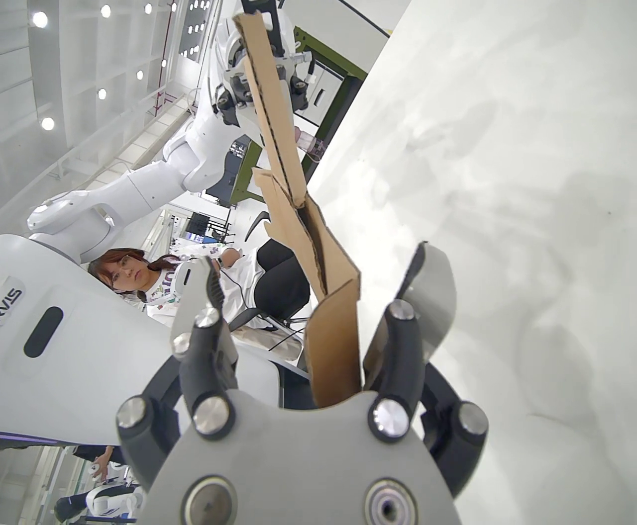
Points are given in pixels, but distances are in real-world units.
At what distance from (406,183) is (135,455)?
35.6 centimetres

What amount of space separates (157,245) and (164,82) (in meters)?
3.832

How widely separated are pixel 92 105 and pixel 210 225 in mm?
2907

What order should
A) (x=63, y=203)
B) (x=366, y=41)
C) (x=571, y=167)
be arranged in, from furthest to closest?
(x=366, y=41) > (x=63, y=203) > (x=571, y=167)

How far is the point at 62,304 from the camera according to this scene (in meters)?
0.303

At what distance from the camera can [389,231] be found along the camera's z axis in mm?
340

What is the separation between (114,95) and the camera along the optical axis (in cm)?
416.8

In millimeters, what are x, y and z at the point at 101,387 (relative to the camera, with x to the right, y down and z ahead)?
(-314, 206, 312)

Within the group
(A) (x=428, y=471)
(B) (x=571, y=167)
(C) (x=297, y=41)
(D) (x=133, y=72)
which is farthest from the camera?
(D) (x=133, y=72)

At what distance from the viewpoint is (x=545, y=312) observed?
0.159m

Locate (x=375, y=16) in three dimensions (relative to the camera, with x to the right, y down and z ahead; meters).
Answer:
(0.418, -1.669, 1.633)

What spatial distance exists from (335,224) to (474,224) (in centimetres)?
28.7

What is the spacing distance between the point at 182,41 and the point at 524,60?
22.154ft

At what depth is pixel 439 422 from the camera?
0.235ft

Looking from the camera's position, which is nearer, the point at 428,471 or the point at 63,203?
the point at 428,471

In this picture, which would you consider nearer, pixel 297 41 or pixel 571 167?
pixel 571 167

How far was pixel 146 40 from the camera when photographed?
14.217 ft

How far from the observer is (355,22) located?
1.133 meters

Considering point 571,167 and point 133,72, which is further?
point 133,72

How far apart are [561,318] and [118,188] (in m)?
0.676

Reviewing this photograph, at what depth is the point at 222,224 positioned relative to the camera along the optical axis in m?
4.635

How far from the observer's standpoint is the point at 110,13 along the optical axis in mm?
3386

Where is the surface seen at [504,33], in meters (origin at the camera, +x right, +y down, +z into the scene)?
(0.208, -0.236, 0.239)
